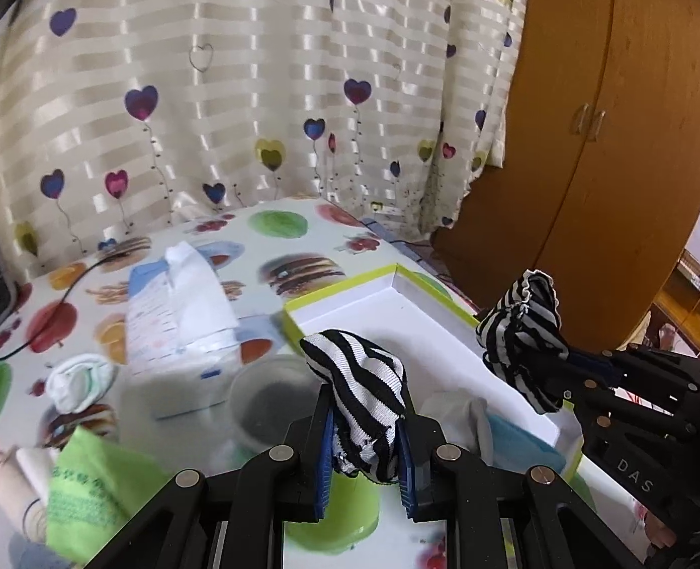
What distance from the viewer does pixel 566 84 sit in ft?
1.890

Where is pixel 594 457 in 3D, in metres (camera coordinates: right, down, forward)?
(0.096, 0.065, 0.078)

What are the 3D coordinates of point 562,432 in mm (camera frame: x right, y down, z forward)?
(205, 138, 222)

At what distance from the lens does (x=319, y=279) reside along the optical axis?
0.368 meters

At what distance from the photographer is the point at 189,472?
6.4 centimetres

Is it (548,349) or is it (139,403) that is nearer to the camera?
(548,349)

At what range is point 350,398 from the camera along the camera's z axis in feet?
0.325

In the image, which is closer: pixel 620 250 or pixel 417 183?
pixel 620 250

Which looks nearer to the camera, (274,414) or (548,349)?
(548,349)

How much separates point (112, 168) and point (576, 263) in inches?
44.31

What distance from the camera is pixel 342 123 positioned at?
0.645 meters

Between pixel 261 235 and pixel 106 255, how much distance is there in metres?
0.248

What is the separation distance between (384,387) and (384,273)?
9.96 inches

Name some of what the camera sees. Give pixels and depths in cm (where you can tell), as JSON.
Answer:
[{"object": "tissue pack", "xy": [180, 314], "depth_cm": 19.3}, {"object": "green cloth", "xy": [89, 490]}, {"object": "clear tub", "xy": [265, 403]}, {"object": "green-lidded jar", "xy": [331, 515]}, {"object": "wooden wardrobe", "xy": [613, 173]}, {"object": "rolled sock", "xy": [80, 381]}]

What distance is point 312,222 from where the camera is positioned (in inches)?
18.69

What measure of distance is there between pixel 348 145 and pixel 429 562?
2.496 feet

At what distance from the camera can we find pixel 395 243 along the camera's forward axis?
78.4 centimetres

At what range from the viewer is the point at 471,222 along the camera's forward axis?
3.254 ft
